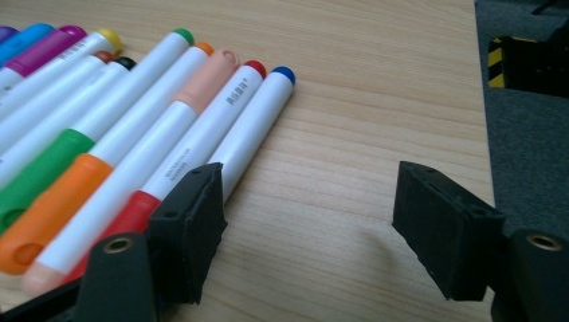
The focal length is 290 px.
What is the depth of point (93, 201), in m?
0.10
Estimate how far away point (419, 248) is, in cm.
8.2
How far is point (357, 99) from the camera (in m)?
0.15
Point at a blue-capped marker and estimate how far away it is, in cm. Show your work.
Position in the image: (251, 126)
Endpoints: (235, 122), (262, 139)
Apparent span = sqrt((262 - 235)^2 + (139 - 122)^2) = 32 px
Actual span: about 1.4 cm
Depth = focal length * actual span / apparent span = 290 * 1.4 / 32 = 12.7 cm
